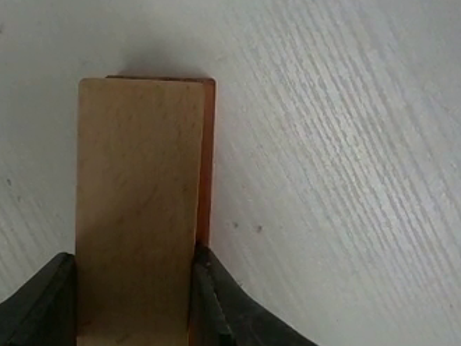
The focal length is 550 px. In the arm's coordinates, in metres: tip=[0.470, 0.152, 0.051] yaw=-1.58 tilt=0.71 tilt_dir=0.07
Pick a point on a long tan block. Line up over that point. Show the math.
Long tan block: pixel (141, 126)
Going straight down, the gripper lands at: (135, 260)
Error right in the picture ≈ 0.003 m
Error up in the picture ≈ 0.037 m
Picture right, in the arm's axes = (cos(yaw), sin(yaw)) = (cos(-1.58), sin(-1.58)) = (-0.009, -1.000)
Picture up, in the arm's axes = (-sin(yaw), cos(yaw)) = (1.000, -0.009)
Move = error right × picture right + error up × picture up = 0.003 × (-0.009, -1.000) + 0.037 × (1.000, -0.009) = (0.037, -0.003) m
New position = tip + move = (0.470, 0.152) + (0.037, -0.003) = (0.507, 0.149) m
Distance to move = √(0.037² + (-0.003)²) = 0.037 m
Lined up already (within 0.02 m)? 0.037 ≥ 0.02, so no
